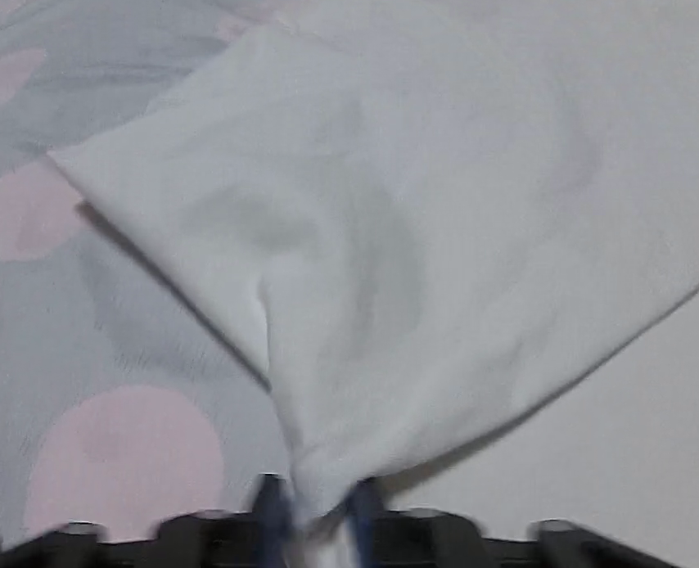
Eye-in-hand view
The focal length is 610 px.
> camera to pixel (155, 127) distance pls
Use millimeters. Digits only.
233
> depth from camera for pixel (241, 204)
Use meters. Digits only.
0.203
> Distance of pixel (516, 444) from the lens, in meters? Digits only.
0.171
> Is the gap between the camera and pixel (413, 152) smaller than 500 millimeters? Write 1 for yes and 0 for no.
1
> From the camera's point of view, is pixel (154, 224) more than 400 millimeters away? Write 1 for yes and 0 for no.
0
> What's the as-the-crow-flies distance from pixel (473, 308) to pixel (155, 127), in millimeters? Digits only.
143
